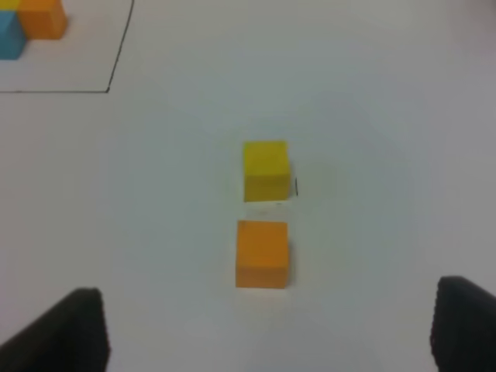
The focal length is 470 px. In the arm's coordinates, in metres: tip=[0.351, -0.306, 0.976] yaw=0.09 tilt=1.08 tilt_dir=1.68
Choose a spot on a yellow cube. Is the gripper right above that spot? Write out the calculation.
Yellow cube: pixel (265, 170)
Where the gripper would land: below the picture
Offset right in the picture ≈ 0.006 m
Offset up in the picture ≈ 0.215 m
Picture right, in the arm's axes = (cos(yaw), sin(yaw)) = (cos(0.09), sin(0.09)) = (0.996, 0.090)
Picture up, in the arm's axes = (-sin(yaw), cos(yaw)) = (-0.090, 0.996)
Move = offset right * picture right + offset up * picture up = 0.006 * (0.996, 0.090) + 0.215 * (-0.090, 0.996) = (-0.013, 0.215) m
Target = tip + move = (0.351, -0.306) + (-0.013, 0.215) = (0.338, -0.091) m
Length of the move = sqrt((-0.013)^2 + 0.215^2) = 0.215 m
Lined up (within 0.02 m)? 0.215 >= 0.02, so no
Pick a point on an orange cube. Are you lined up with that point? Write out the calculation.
Orange cube: pixel (262, 253)
Where the gripper would land: below the picture
Offset right in the picture ≈ 0.001 m
Offset up in the picture ≈ 0.134 m
Picture right, in the arm's axes = (cos(yaw), sin(yaw)) = (cos(0.09), sin(0.09)) = (0.996, 0.090)
Picture up, in the arm's axes = (-sin(yaw), cos(yaw)) = (-0.090, 0.996)
Move = offset right * picture right + offset up * picture up = 0.001 * (0.996, 0.090) + 0.134 * (-0.090, 0.996) = (-0.011, 0.134) m
Target = tip + move = (0.351, -0.306) + (-0.011, 0.134) = (0.340, -0.172) m
Length of the move = sqrt((-0.011)^2 + 0.134^2) = 0.134 m
Lined up (within 0.02 m)? 0.134 >= 0.02, so no
